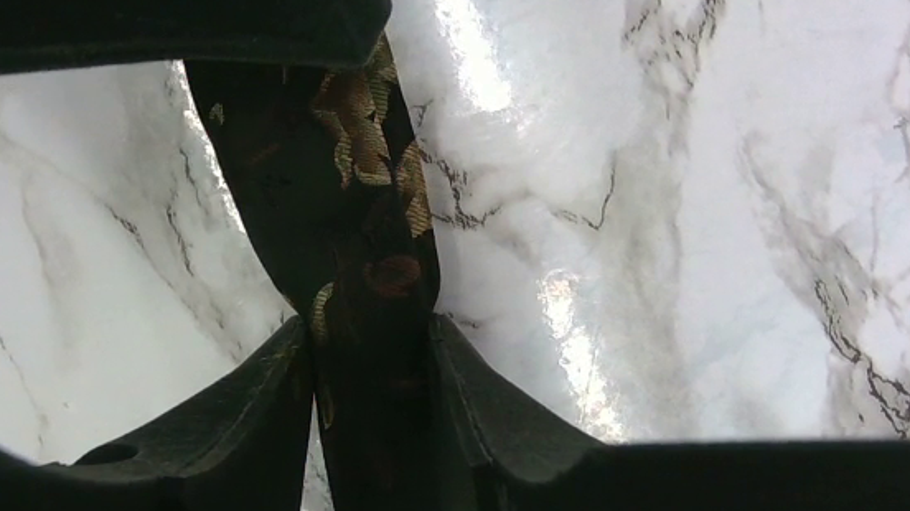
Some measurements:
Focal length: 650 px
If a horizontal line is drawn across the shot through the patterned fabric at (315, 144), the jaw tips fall below it.
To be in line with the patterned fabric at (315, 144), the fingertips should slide 0.010 m to the left.
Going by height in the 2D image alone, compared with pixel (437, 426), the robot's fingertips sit higher.
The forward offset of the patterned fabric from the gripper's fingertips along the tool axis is 0.020 m.
